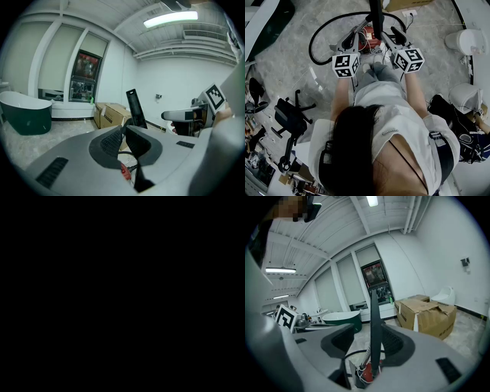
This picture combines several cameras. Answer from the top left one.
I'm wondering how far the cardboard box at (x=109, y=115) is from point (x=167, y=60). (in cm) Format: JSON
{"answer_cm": 245.9}
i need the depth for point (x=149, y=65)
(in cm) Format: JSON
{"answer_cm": 202.4}
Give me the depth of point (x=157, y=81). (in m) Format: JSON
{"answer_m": 1.788}
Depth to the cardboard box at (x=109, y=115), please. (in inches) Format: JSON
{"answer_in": 33.3}
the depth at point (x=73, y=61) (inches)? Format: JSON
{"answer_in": 39.8}
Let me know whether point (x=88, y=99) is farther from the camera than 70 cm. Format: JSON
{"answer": true}
